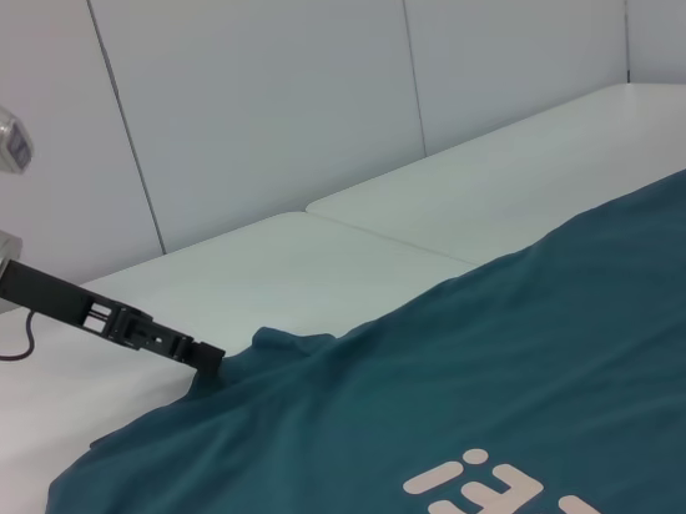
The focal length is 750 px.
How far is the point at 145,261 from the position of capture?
35.69 inches

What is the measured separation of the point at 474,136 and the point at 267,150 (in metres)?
0.326

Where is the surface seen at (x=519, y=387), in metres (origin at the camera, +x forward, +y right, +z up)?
(0.461, 0.107, -0.079)

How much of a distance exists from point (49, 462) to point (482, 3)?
2.704 ft

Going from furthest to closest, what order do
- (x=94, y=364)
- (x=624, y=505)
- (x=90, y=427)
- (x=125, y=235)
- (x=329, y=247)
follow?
1. (x=125, y=235)
2. (x=329, y=247)
3. (x=94, y=364)
4. (x=90, y=427)
5. (x=624, y=505)

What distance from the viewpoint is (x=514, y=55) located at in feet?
3.585

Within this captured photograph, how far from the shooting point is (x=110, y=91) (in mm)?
839

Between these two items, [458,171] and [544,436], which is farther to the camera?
[458,171]

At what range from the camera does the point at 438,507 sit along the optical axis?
376 mm

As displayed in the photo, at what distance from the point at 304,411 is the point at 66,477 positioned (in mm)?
150

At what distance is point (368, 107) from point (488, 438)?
2.148ft

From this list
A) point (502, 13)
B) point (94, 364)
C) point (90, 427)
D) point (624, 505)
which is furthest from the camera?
point (502, 13)

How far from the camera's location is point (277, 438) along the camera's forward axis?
0.457 metres

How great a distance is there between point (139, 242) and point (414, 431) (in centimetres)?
55.2

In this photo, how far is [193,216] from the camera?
92.3 cm

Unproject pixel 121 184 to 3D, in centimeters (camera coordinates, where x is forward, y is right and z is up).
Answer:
(87.2, -25.5, 8.4)

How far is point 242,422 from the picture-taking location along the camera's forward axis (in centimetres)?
47.9

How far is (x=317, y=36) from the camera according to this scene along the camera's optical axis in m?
0.942

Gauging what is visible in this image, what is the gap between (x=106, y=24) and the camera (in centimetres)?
82.0

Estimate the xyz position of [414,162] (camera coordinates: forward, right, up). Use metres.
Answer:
(1.027, 0.097, 0.128)

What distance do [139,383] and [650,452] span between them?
0.365m

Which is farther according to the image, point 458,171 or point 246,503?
point 458,171

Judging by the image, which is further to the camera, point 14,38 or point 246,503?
point 14,38
